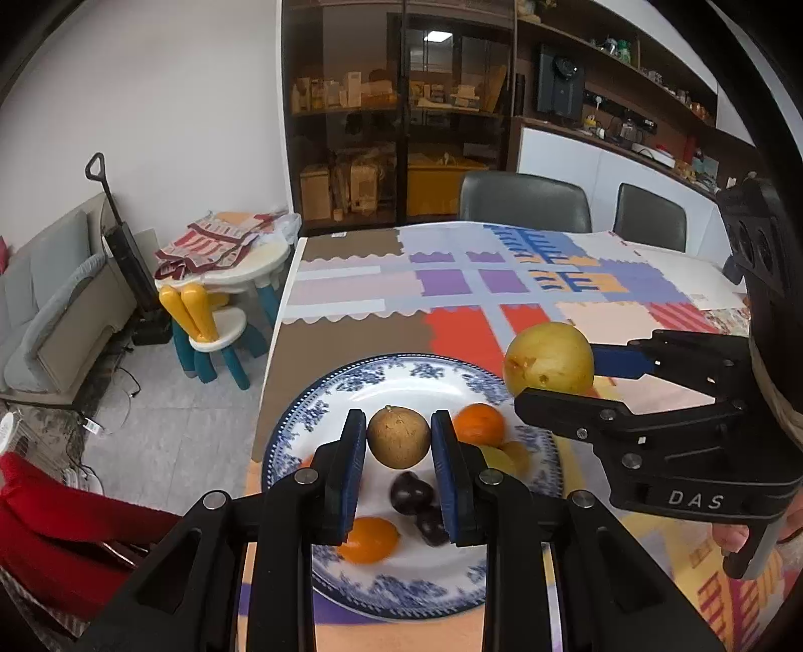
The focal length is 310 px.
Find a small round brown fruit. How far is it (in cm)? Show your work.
Location: (399, 437)
Edge pixels: (395, 469), (401, 407)
Size in pixels = √((401 - 395)² + (469 - 407)²) = 62 px
Real size ≈ 2.4 cm
Depth = focal length · real size / size in pixels = 310 · 2.4 / 62 = 12.0 cm
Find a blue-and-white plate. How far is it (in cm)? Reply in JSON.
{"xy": [352, 386], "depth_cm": 26.0}
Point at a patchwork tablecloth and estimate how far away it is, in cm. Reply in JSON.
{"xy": [452, 281], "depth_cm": 41.0}
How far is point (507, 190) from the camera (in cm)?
58.5
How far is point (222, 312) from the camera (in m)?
1.12
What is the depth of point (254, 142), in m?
1.09
